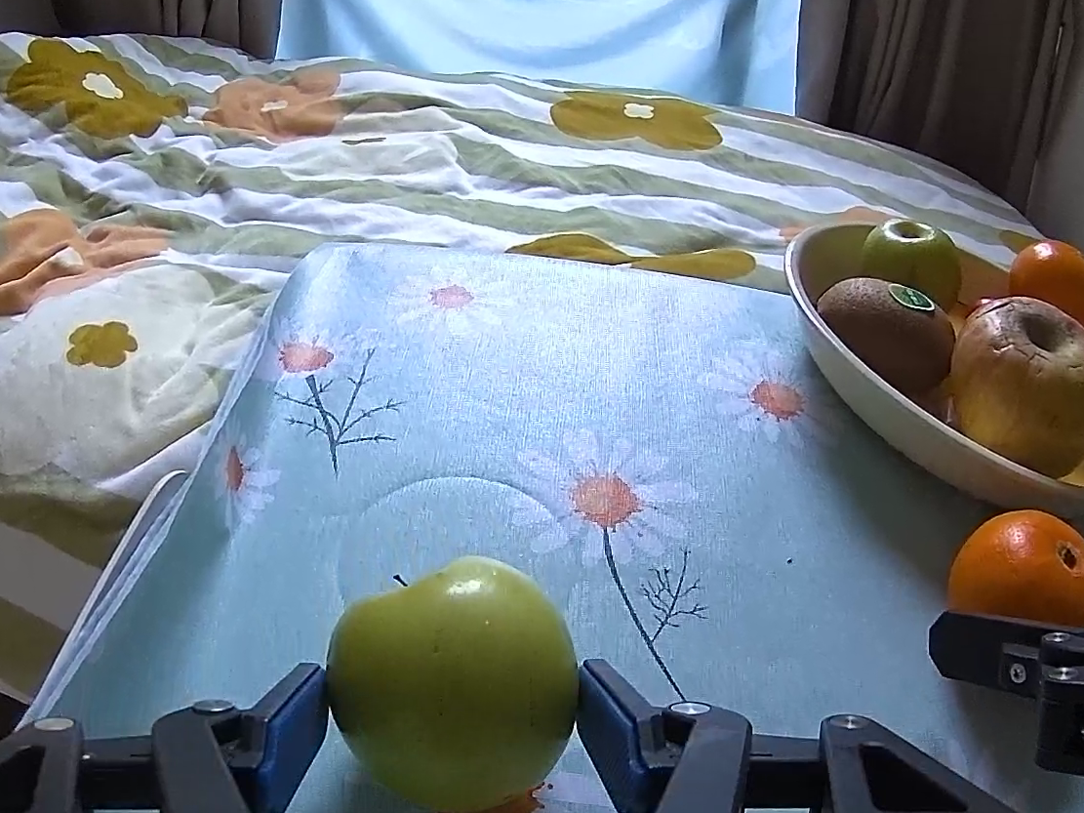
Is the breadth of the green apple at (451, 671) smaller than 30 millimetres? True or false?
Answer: false
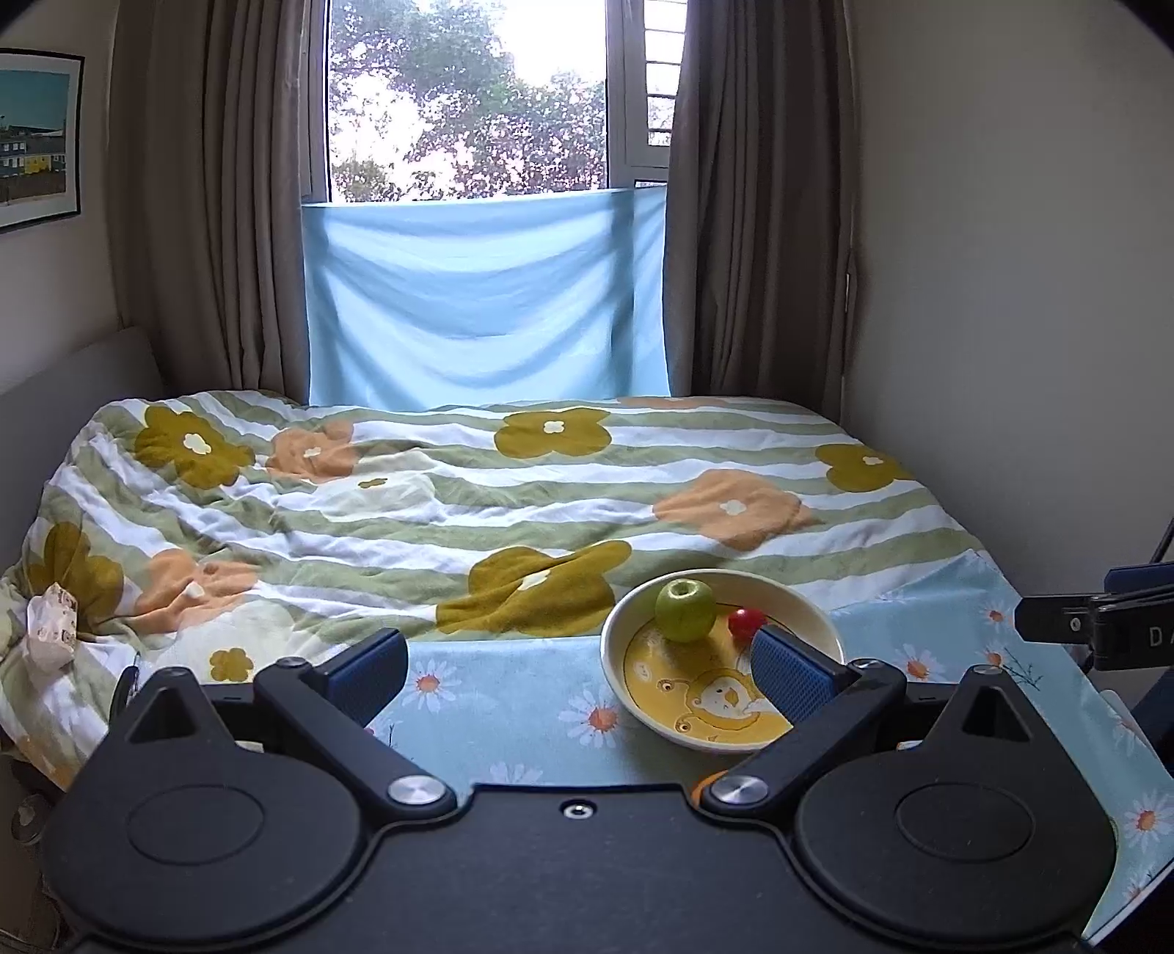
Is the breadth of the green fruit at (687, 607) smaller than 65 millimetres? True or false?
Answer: true
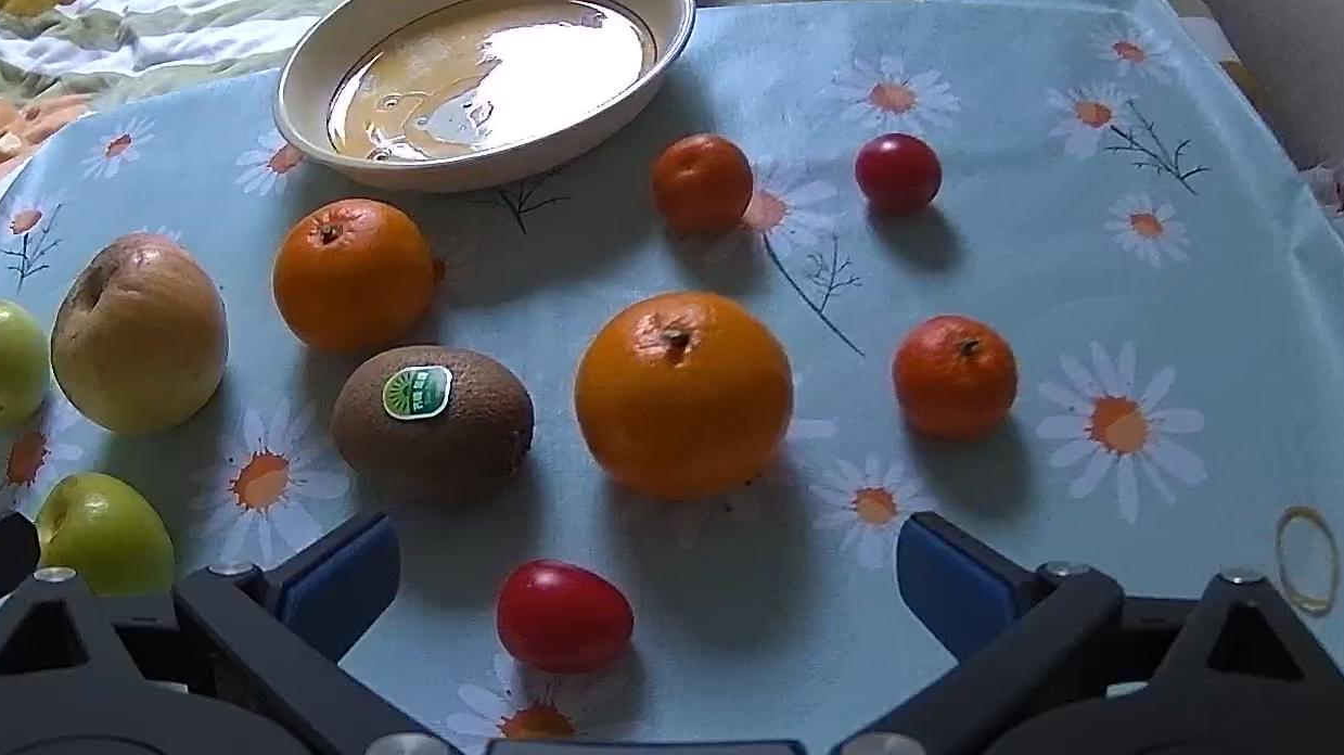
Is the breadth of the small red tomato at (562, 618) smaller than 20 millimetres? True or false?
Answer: false
